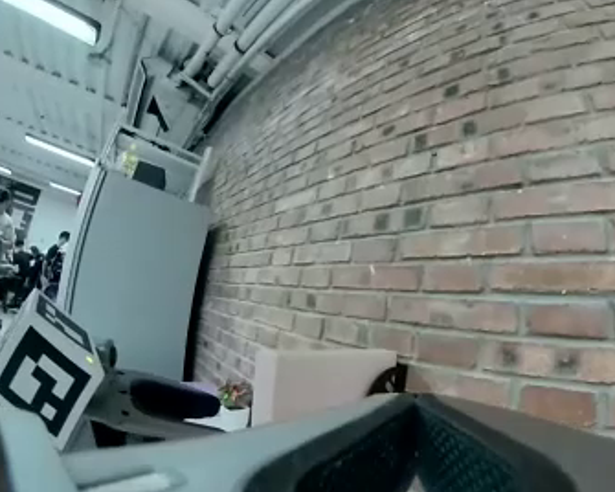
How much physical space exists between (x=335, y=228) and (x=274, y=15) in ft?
4.443

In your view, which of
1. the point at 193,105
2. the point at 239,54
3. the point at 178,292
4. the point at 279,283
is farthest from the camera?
the point at 193,105

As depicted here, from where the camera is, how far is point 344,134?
788mm

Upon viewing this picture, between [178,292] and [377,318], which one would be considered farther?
[178,292]

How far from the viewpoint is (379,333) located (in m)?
0.501

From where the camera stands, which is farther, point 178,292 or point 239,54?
point 239,54

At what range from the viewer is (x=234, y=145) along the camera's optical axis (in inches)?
68.55

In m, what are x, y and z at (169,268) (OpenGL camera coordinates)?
(-0.603, -0.094, -1.255)

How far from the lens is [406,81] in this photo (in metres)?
0.642

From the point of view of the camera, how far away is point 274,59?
1836 millimetres

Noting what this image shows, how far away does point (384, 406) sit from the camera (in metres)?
0.093

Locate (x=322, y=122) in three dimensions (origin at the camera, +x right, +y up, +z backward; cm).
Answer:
(3.2, 41.8, -92.5)

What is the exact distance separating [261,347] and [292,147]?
2.268 feet

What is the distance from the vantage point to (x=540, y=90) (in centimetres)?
34.2

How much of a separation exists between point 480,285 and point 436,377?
16.7 cm

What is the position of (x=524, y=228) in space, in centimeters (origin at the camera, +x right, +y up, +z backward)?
(31.2, 3.0, -32.3)

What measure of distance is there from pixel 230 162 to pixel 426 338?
61.44 inches

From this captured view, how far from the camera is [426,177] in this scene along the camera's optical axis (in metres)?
0.503

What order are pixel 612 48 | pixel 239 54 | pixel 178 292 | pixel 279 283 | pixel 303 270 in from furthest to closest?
pixel 239 54 > pixel 178 292 > pixel 279 283 > pixel 303 270 > pixel 612 48

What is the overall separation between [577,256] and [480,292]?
0.157m

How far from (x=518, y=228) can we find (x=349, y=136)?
553 mm

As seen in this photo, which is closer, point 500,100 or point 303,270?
point 500,100

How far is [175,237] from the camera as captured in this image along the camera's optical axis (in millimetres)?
1277
